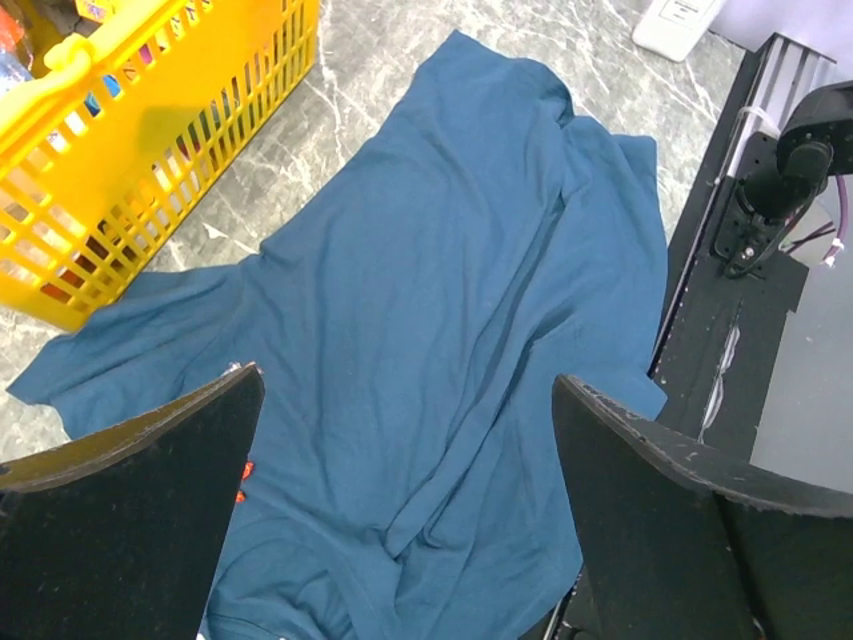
remaining fingertip advance to the blue cloth seen at (477, 259)? Round it. Answer in a sentence.
Answer: The blue cloth seen at (477, 259) lies ahead of the gripper tips, along the gripper axis, by 31 cm.
I need to line up with the blue cloth seen at (477, 259). How far sideways? Round it. Answer in a sentence.
Answer: The arm's lateral step to align the jaws with the blue cloth seen at (477, 259) is 6 cm to the right.
